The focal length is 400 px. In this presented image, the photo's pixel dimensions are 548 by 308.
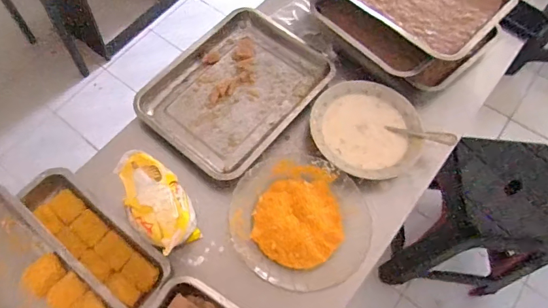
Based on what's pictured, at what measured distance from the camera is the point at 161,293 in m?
0.59

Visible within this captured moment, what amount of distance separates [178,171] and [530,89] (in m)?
1.57

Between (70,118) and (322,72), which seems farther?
(70,118)

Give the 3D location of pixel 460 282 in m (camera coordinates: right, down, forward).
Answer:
(0.601, 0.421, 1.448)

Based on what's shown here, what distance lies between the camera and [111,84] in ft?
5.64

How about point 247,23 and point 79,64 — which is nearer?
point 247,23

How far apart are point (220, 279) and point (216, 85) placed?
357mm

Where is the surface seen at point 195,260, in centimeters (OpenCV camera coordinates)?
(-12.9, 17.2, 64.8)

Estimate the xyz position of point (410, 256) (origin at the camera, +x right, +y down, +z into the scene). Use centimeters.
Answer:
(43.5, 33.4, 141.3)

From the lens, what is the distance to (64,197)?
0.64 metres

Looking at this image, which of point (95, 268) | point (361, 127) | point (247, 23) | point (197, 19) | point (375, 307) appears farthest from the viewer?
point (197, 19)

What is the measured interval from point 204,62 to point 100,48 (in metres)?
1.10

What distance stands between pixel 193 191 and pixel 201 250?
0.10 meters

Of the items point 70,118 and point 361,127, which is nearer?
point 361,127

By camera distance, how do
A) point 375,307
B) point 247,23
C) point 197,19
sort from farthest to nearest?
point 197,19
point 375,307
point 247,23

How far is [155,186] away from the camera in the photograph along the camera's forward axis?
61.0 centimetres

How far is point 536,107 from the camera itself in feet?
5.66

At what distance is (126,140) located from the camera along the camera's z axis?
709mm

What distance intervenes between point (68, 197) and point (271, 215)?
341 millimetres

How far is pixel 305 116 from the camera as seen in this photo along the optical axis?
0.75 m

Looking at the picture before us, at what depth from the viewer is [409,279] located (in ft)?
4.86

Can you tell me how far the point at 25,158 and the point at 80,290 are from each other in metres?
1.31

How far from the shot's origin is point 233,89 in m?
0.77
